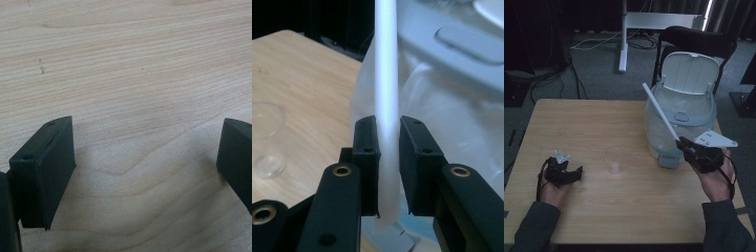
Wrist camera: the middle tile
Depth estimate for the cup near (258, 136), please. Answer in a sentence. The distance from the camera to the cup near (258, 136) is 0.312 metres.
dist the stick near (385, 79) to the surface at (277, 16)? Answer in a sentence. The vector from the stick near (385, 79) to the surface at (277, 16) has a length of 1.578 metres.
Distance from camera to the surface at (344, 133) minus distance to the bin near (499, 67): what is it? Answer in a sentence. Relative to the camera, the surface at (344, 133) is deeper than the bin near (499, 67) by 0.291 metres.
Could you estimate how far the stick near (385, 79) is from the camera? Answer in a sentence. From the lens, the stick near (385, 79) is about 0.105 metres away.
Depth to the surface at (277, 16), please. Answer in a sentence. The camera is separated from the surface at (277, 16) by 1.388 metres.
